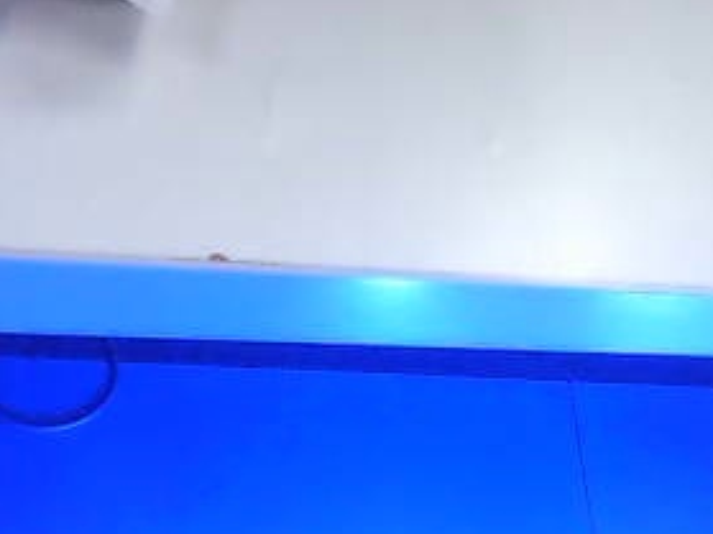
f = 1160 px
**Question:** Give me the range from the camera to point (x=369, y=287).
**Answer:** 9.5 in

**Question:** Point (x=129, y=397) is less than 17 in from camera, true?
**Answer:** No

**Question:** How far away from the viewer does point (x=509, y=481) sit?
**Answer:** 25.7 in

